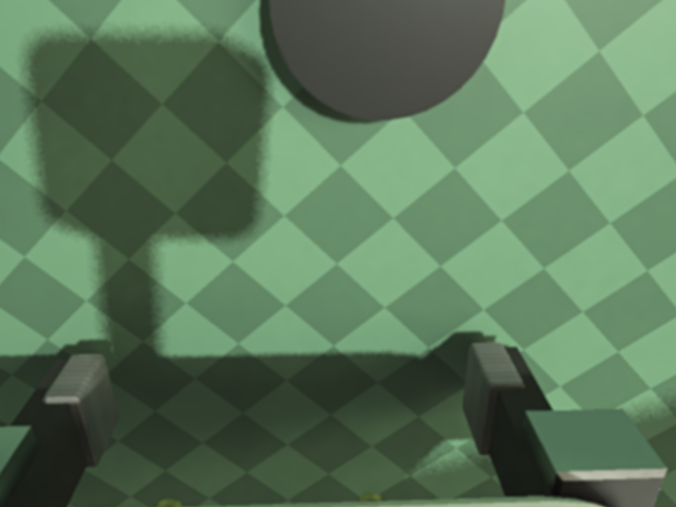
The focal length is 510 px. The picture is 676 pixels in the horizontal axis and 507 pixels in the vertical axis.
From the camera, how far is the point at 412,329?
0.472 ft

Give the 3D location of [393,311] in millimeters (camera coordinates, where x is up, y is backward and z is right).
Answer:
(-16, -141, 15)

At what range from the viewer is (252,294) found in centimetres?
13.7

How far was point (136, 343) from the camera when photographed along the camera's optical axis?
0.145m

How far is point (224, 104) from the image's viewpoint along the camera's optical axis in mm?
112

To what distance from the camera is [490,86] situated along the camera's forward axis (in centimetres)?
11.1

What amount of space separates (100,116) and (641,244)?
0.447ft

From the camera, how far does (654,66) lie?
0.110m

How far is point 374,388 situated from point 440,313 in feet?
0.107

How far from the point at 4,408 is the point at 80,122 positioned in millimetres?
99

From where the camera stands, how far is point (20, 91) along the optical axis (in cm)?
10.9

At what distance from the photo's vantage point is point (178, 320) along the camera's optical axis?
141 mm

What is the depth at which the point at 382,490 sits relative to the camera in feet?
0.583

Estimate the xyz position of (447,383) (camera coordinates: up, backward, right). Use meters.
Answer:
(-0.038, -0.154, 0.032)

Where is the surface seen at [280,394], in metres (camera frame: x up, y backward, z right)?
(-0.042, -0.155, -0.017)

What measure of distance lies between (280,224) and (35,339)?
80mm
